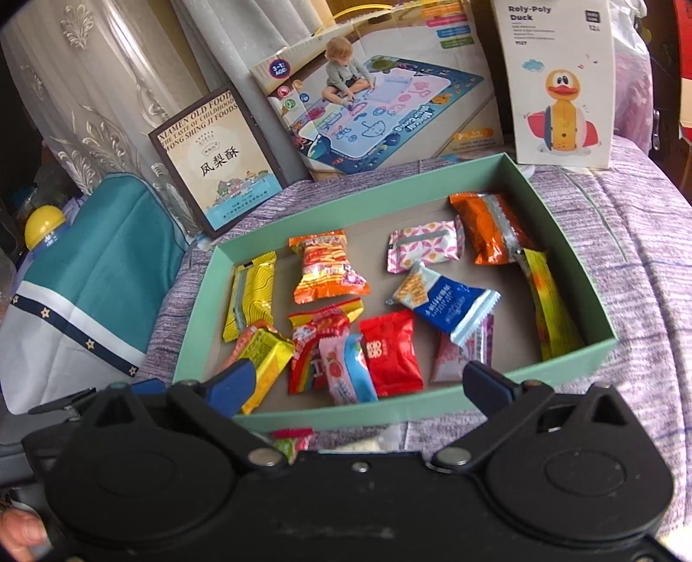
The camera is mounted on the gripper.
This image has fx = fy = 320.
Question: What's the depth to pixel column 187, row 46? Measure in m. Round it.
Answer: Around 0.39 meters.

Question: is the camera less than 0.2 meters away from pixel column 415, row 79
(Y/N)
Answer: N.

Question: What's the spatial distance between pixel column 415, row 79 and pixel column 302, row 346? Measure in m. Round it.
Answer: Around 0.36 meters.

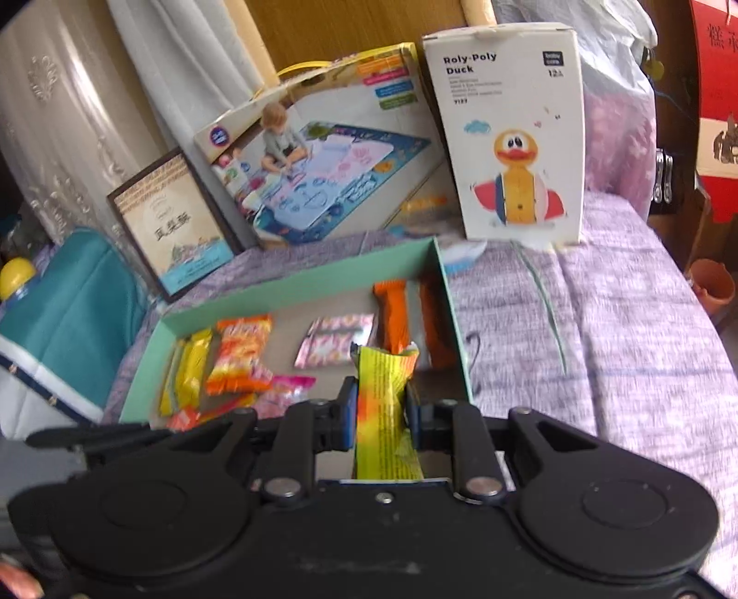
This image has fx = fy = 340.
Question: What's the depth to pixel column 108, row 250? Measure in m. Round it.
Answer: Around 0.49 meters.

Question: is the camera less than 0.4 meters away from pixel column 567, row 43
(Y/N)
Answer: Y.

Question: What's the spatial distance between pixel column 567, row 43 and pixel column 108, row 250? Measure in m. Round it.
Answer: Around 0.74 meters.

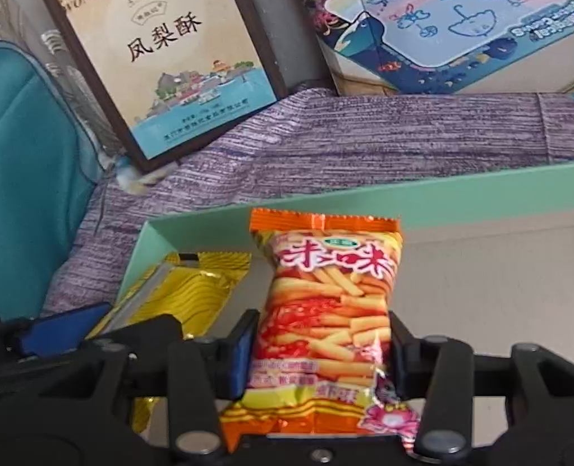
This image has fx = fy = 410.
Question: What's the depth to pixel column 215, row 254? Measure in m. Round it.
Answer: Around 0.29 meters.

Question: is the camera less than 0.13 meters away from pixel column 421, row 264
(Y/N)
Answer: N.

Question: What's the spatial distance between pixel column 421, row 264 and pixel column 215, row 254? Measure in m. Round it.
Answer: Around 0.14 meters.

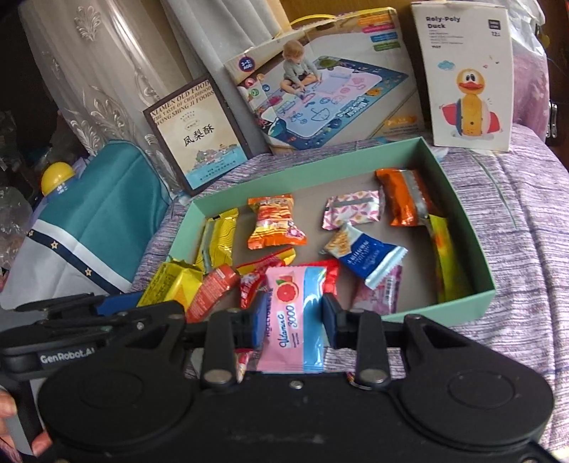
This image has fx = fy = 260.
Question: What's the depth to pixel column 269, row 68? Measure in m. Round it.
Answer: Around 0.39 meters.

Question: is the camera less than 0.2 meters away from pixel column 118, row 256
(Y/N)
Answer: N.

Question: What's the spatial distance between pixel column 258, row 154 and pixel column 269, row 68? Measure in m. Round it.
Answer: Around 0.21 meters.

